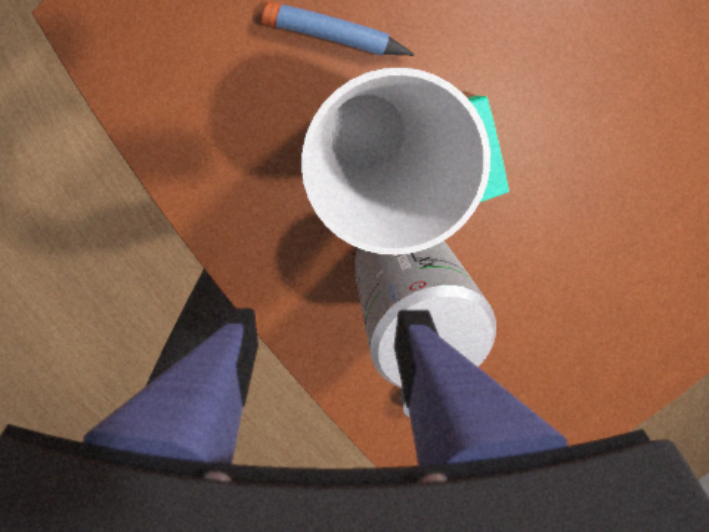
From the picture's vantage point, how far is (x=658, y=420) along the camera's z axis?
186.2 centimetres

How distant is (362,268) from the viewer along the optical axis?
0.272 metres

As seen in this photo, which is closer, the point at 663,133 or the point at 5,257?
the point at 663,133

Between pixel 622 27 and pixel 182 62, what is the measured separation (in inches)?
13.55

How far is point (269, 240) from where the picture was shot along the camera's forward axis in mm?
296

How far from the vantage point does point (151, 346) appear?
1278 millimetres

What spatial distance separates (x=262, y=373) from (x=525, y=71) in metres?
1.307

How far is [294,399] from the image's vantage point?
1433 mm

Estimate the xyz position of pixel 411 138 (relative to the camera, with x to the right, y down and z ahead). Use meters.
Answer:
(0.038, -0.084, 0.254)

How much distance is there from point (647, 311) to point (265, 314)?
0.411m

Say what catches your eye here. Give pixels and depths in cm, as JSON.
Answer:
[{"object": "can", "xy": [421, 288], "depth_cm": 20.4}, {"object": "cup", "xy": [396, 161], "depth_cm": 26.5}, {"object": "marker", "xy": [331, 30], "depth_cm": 22.0}]

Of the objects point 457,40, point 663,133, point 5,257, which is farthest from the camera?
point 5,257

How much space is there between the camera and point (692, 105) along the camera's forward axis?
26.9cm

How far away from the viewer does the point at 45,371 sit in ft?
4.270

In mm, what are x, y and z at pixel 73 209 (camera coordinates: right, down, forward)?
(-876, -180, 1029)

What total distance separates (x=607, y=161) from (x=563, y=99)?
0.236 ft

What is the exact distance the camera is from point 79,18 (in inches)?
7.98

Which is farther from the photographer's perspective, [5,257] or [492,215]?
[5,257]
